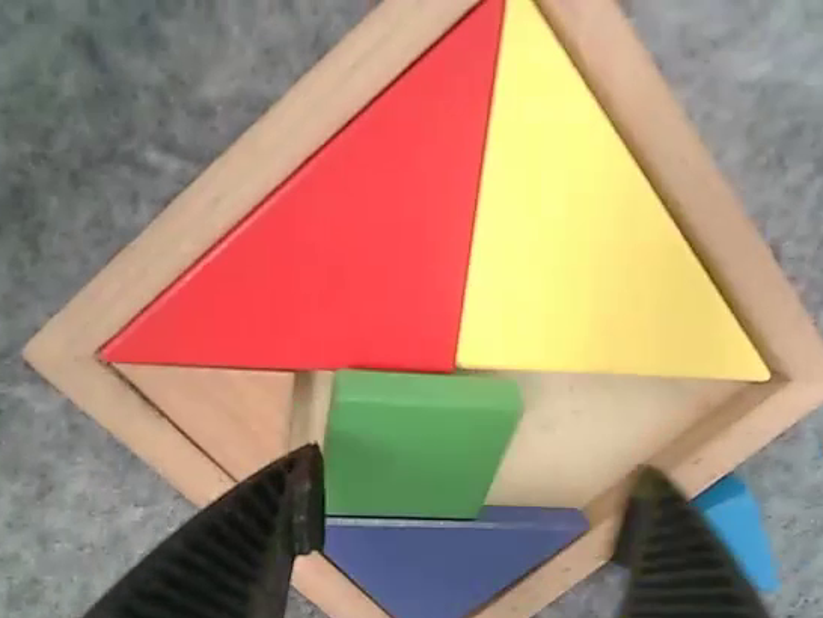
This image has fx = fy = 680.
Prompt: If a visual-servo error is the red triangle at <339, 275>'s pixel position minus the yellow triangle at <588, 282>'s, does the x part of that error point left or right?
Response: left

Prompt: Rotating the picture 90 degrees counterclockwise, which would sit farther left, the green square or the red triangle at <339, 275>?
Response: the red triangle

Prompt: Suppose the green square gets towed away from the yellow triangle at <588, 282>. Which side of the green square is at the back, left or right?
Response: right

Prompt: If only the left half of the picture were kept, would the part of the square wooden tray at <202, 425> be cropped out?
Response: no

